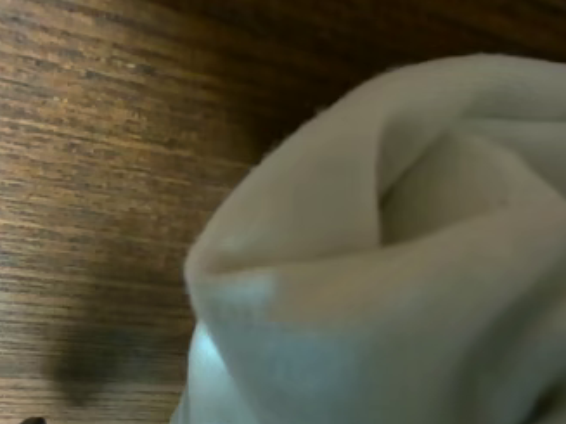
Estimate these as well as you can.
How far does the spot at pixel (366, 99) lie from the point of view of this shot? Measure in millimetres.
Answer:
62 mm
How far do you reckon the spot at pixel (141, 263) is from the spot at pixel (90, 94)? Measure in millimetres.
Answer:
28 mm
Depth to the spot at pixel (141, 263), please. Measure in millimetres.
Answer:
80 mm
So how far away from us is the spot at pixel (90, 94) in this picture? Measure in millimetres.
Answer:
62 mm
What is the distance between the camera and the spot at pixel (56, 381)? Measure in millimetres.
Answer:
91 mm
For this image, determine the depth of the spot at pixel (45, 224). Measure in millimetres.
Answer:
71 mm
